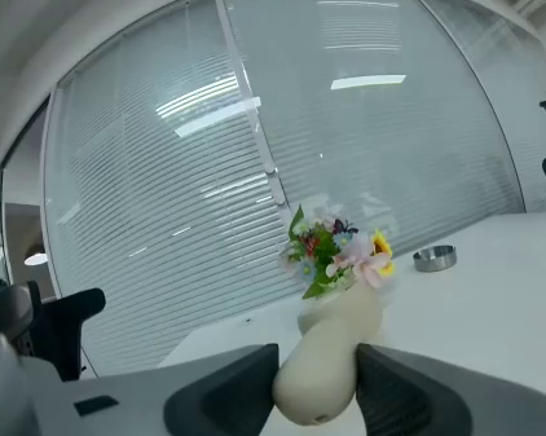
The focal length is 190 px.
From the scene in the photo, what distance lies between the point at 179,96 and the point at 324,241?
77.7cm

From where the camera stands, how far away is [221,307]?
57.6 cm

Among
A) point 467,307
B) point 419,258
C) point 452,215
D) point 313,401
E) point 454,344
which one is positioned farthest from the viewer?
point 452,215

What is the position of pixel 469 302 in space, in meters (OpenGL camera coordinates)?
(0.268, -0.109, -0.166)

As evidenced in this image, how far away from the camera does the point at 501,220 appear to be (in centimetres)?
38.7

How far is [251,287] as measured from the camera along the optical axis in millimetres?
572

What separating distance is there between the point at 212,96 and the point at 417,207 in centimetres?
80.9

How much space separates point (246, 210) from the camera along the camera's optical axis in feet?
1.981

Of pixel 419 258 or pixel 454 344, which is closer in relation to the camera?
pixel 454 344

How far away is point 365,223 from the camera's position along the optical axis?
55.5cm

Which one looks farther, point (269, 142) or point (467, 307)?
point (269, 142)

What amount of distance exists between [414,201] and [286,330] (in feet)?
1.856

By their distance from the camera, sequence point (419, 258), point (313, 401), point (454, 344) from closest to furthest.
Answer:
point (313, 401) → point (454, 344) → point (419, 258)

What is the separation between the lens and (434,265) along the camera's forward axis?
1.004 feet

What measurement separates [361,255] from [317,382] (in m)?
0.221

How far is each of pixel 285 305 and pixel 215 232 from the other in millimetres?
306

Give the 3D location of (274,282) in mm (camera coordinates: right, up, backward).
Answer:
(1, -192, -565)

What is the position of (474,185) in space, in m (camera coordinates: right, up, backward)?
(0.754, 0.166, -0.508)

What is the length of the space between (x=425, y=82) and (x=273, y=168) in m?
0.725

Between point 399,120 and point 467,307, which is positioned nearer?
point 467,307

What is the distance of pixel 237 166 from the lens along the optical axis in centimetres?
62.6

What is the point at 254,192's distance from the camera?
23.94 inches

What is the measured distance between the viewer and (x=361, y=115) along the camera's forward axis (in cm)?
59.5
